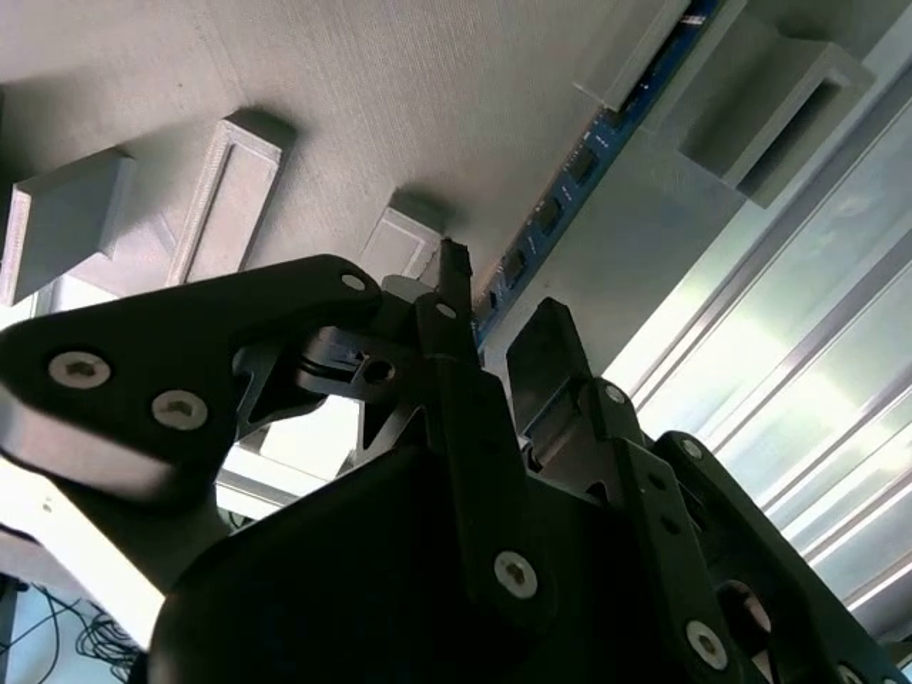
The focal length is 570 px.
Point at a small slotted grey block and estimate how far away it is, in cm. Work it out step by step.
Location: (251, 143)
Endpoints: (195, 191), (263, 215)
Size in pixels = √((263 - 195)² + (215 - 191)²) = 72 px
Real size ≈ 1.8 cm
Depth = focal length · real size / size in pixels = 570 · 1.8 / 72 = 14.2 cm
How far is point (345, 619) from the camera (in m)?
0.06
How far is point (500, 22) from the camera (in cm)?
13.9
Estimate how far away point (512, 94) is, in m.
0.15
